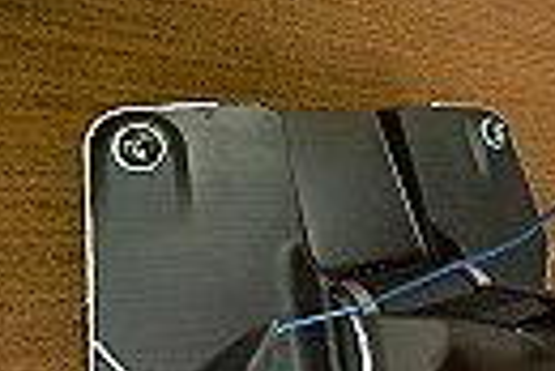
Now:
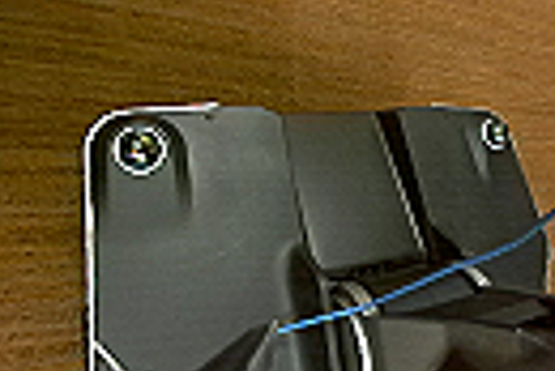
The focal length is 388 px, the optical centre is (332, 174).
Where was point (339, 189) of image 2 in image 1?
[339, 188]
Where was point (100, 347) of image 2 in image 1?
[100, 347]
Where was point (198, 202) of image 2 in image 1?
[198, 201]
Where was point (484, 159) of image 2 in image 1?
[484, 158]
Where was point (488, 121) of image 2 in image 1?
[488, 121]
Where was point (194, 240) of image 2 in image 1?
[194, 240]
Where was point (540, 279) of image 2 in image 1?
[540, 277]
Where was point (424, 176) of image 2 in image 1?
[424, 175]
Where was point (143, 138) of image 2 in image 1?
[142, 137]
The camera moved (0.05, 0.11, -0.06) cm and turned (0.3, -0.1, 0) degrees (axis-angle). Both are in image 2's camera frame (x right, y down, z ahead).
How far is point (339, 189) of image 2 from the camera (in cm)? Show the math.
Match in image 1: (339, 188)
Lens distortion: small
Without the rotation = (339, 188) rotated by (-0.3, 0.1, 0) degrees = (340, 190)
Parallax in x = 340 − 339 = 1 px, too small to triangulate
Estimated depth ≈ 55.7 cm
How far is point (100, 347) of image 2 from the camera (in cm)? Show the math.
Match in image 1: (100, 347)
Lens distortion: small
Without the rotation = (100, 347) rotated by (-0.3, 0.1, 0) degrees = (100, 349)
Parallax in y = 349 − 347 = 2 px, too small to triangulate
Estimated depth ≈ 37.3 cm
